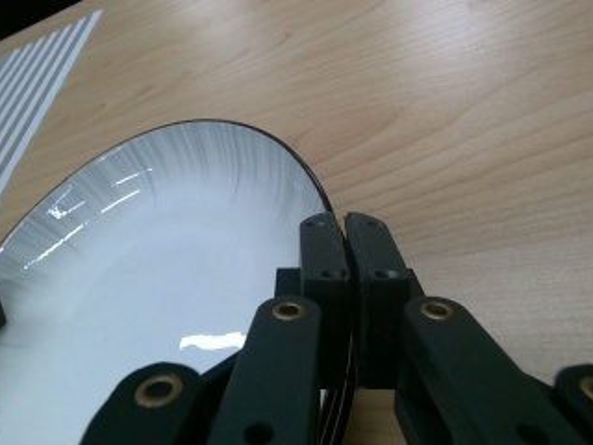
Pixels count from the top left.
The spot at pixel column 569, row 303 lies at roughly 13 cm from the camera.
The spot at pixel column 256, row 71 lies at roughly 26 cm from the camera.
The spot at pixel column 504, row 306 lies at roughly 13 cm from the camera.
